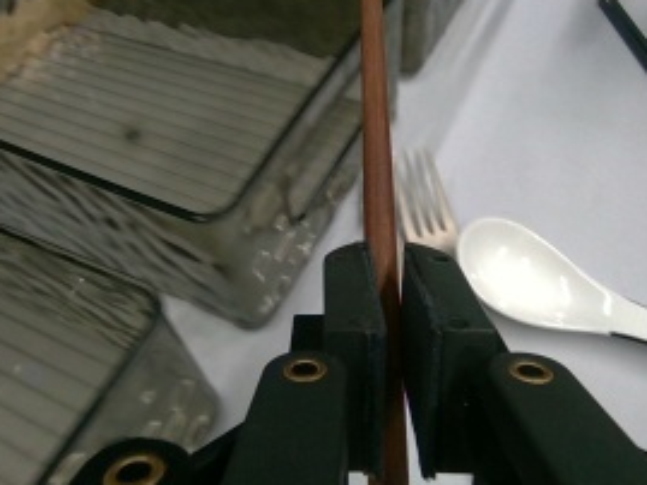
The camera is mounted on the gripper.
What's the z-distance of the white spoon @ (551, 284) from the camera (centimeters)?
20.6 cm
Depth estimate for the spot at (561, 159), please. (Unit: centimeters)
26.3 cm
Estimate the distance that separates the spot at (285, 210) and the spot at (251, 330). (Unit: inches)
2.2 in
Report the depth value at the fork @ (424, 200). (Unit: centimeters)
25.2 cm
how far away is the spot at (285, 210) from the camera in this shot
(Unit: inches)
7.6 in
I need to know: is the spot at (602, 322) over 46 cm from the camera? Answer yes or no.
No
